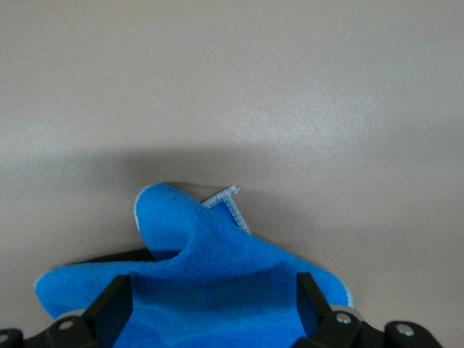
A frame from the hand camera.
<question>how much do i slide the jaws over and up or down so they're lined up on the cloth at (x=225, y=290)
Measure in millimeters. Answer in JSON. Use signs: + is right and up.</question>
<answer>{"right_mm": 5, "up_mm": -16}</answer>
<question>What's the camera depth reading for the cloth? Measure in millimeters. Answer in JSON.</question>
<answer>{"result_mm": 179}</answer>
